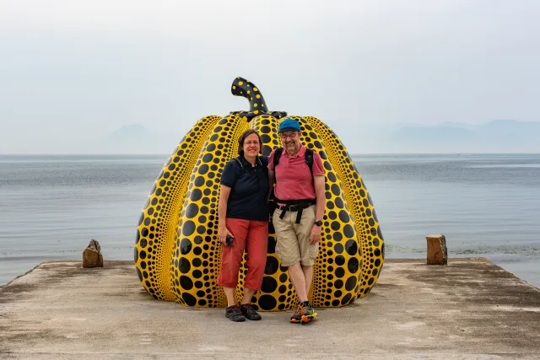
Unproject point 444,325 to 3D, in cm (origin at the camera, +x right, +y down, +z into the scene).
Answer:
(149, 124, 622)

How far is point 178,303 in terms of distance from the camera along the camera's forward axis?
7.15 meters

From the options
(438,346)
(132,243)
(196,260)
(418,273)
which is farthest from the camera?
(132,243)

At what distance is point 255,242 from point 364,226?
4.64ft

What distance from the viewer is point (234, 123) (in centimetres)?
743

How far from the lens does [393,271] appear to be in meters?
9.14

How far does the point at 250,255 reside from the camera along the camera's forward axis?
21.1 feet

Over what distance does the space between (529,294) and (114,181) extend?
47.8 m

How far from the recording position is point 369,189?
1487 inches

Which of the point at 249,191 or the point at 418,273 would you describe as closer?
the point at 249,191

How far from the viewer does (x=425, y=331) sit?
6023 millimetres

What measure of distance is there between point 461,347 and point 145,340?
2.45 m

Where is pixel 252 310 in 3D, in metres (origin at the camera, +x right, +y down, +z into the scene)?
(-0.15, 1.16, 6.45)

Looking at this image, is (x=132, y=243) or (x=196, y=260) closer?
(x=196, y=260)

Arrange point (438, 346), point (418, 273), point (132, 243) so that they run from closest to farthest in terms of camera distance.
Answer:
point (438, 346) → point (418, 273) → point (132, 243)

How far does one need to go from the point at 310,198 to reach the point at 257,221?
0.54m

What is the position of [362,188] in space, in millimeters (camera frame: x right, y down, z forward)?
(952, 87, 7520)

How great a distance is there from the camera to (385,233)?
16.2 metres

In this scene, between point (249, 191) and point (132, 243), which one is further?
point (132, 243)

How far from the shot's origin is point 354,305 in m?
7.02

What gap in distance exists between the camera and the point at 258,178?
6.44 meters

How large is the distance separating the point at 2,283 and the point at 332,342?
6432 millimetres

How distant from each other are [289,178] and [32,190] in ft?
121
